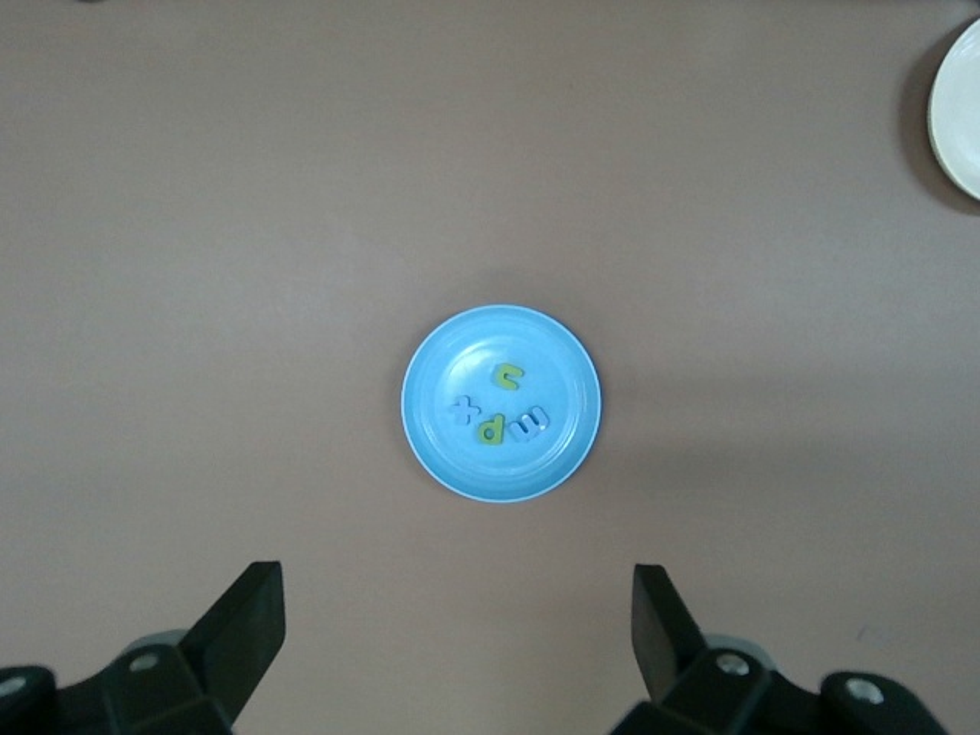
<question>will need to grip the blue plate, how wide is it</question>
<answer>202mm or so.</answer>
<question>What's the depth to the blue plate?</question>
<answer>Maybe 611mm.</answer>
